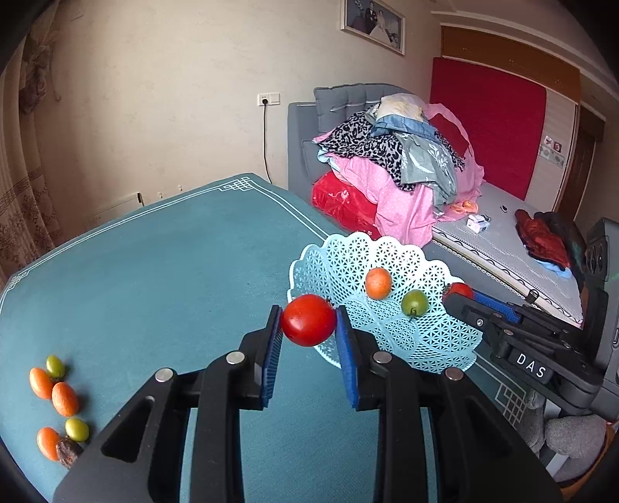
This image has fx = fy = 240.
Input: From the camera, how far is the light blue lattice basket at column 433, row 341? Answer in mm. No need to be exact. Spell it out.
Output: two hundred twenty-nine millimetres
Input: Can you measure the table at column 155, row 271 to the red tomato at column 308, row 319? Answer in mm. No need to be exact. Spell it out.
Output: three hundred three millimetres
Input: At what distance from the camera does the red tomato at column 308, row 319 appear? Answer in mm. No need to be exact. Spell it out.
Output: one hundred nine millimetres
